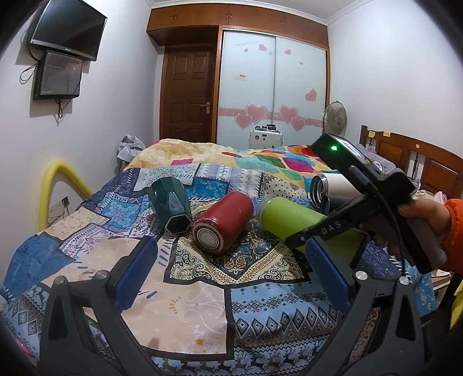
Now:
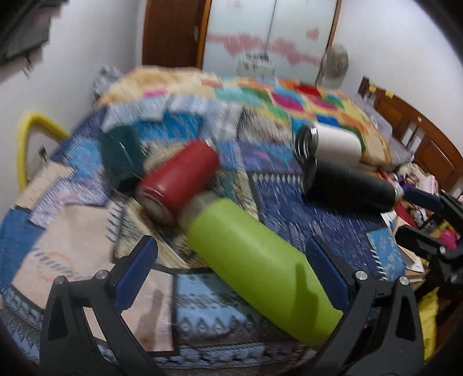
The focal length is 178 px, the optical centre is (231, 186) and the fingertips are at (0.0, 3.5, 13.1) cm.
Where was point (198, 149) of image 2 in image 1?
[238, 196]
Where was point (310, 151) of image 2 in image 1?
[323, 195]
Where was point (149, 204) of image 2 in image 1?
[202, 236]
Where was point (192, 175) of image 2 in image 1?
[236, 214]
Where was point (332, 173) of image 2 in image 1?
[342, 205]
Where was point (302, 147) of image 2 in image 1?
[316, 195]
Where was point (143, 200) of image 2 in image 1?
[196, 233]
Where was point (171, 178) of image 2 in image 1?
[222, 214]
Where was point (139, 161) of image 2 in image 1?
[187, 206]
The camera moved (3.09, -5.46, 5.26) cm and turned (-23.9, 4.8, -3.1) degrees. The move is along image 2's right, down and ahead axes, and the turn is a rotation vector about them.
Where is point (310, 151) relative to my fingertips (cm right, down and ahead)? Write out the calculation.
In image 1: (323, 195)
Lens distortion: too large to triangulate
Depth ≈ 29.6 cm
Right of the camera ≈ 14.3 cm
Down from the camera ≈ -6.4 cm
Offset = (right, down, depth) − fingertips = (14.3, -6.4, 29.6) − (0.0, 3.5, 13.1) = (14.3, -9.9, 16.5) cm
Would closing now pinch that exact spot? no
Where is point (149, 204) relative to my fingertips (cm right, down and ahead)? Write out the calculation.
In image 1: (202, 236)
Lens distortion: small
Corrected for the turn = (202, 236) rotated by (23.9, -4.8, 3.1) degrees = (187, 158)
Parallax in y = 158 − 204 = -46 px
Pixels from centre = 158 − 186 = -28 px
Depth = (focal length × move down − pixels from centre × move ahead) / parallax = (178 × (-5.46) − (-28) × 5.26) / (-46) = (-971.88 − (-147.28)) / (-46) = -824.6 / (-46) = 17.9 cm
Right of the camera ≈ -8.9 cm
Down from the camera ≈ 1.9 cm
Offset = (right, down, depth) − fingertips = (-8.9, 1.9, 17.9) − (0.0, 3.5, 13.1) = (-8.9, -1.6, 4.8) cm
Would closing now pinch that exact spot? no
